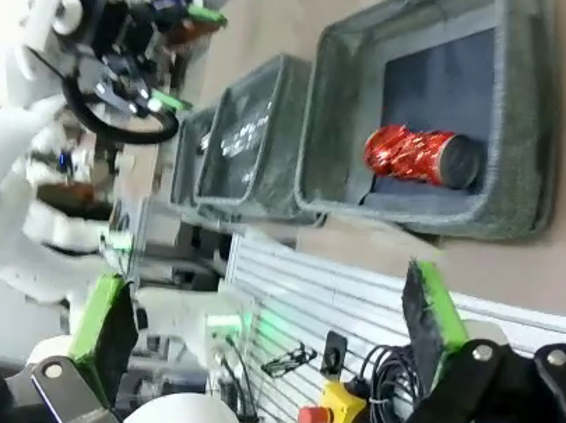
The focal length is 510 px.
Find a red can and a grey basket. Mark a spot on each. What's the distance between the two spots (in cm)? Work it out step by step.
Red can: at (440, 159), depth ~ 41.8 cm
Grey basket: at (484, 6), depth ~ 44.7 cm
Difference in the image plane ~ 16.1 cm
Depth difference = 44.7 - 41.8 = 2.9 cm
Total distance = sqrt(difference in the image plane**2 + depth difference**2) = sqrt(16.1**2 + 2.9**2) = 16.4 cm
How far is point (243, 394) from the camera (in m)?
1.037
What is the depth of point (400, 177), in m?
0.523
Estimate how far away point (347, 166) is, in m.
0.603
